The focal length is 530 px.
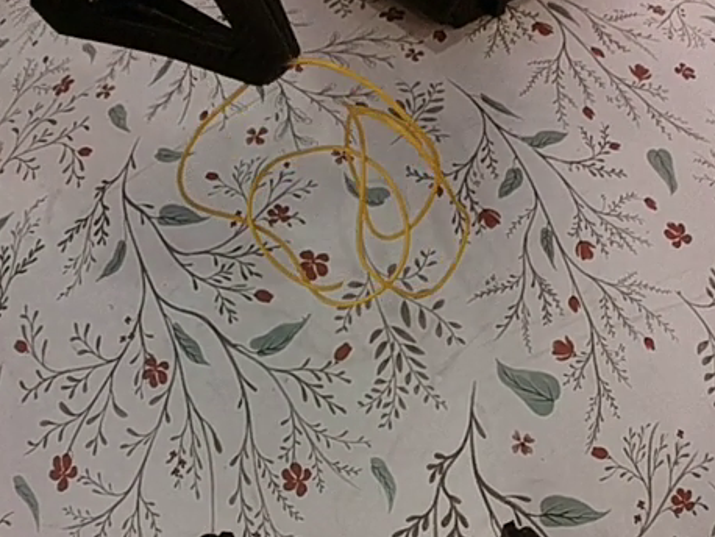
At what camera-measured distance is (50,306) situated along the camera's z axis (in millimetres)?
268

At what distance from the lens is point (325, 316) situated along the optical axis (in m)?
0.254

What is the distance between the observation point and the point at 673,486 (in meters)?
0.205

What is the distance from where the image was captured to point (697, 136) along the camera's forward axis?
286mm

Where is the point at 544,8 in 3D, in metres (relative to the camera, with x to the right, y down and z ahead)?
(0.135, -0.190, 0.341)

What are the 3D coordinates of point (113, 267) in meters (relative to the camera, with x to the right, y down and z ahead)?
(-0.136, -0.001, 0.275)

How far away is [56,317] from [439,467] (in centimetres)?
21.7

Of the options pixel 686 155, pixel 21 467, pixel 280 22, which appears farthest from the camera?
pixel 686 155

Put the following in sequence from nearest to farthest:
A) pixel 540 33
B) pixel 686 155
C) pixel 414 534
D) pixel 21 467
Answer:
pixel 414 534, pixel 21 467, pixel 686 155, pixel 540 33

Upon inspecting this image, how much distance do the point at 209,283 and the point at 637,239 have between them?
228 millimetres

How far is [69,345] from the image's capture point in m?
0.257

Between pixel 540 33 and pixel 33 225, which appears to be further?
pixel 540 33

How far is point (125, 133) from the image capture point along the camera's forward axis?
316 mm

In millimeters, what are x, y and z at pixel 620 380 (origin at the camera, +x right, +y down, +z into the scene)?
(126, 53, 229)

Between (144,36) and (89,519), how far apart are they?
8.54 inches

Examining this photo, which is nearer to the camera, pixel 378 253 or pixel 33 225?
pixel 378 253

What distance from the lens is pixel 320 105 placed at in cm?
31.1

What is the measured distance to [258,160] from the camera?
0.974ft

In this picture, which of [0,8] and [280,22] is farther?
[0,8]

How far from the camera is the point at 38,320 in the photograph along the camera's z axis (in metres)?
0.264

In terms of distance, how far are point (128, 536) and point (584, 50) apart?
0.396 metres

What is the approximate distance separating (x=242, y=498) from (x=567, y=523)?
14.6cm

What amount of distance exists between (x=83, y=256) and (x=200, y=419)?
122 millimetres
